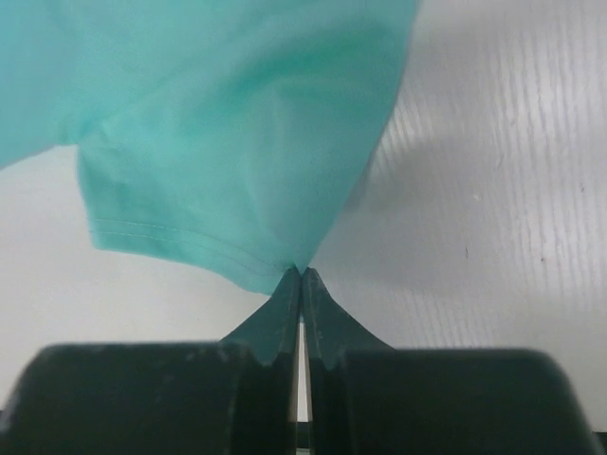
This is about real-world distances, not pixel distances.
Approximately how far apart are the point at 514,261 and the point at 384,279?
0.170 feet

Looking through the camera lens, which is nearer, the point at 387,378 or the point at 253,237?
the point at 387,378

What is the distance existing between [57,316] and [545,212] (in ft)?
0.984

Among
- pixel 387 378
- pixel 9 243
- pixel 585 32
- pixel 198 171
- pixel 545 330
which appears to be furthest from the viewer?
pixel 9 243

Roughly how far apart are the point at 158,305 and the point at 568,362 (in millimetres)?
207

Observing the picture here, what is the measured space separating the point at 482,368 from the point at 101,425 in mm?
32

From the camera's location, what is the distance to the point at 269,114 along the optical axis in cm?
15.6

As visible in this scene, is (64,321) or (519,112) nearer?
(519,112)

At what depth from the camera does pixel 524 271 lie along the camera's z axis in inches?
5.63

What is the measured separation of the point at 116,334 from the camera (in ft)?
0.799

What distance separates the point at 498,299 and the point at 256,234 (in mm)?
109

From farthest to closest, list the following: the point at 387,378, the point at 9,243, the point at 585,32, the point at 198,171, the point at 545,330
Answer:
the point at 9,243 → the point at 198,171 → the point at 545,330 → the point at 585,32 → the point at 387,378

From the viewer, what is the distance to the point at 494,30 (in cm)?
12.4

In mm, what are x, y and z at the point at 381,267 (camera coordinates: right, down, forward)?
(34, 16, 163)

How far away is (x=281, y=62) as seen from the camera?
0.147 metres

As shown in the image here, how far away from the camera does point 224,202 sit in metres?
0.178

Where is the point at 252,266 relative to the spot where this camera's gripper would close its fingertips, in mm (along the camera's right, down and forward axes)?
(-25, 0, 37)

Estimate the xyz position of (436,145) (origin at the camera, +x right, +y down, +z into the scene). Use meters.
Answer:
(0.050, -0.033, 0.141)

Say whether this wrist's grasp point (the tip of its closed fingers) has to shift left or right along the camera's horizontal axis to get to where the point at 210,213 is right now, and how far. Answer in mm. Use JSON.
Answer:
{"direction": "left", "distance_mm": 45}

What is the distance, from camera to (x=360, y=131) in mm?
148

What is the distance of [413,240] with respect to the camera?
155 millimetres

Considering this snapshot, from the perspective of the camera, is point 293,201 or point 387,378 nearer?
point 387,378

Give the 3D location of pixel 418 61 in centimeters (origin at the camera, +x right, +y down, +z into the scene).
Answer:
(4.2, -6.3, 13.4)

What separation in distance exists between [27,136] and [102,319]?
121 mm

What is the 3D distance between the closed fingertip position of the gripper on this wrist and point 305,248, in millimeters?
25

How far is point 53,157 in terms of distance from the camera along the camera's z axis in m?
0.215

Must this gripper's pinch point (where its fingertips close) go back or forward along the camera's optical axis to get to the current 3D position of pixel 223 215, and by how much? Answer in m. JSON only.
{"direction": "forward", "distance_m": 0.031}
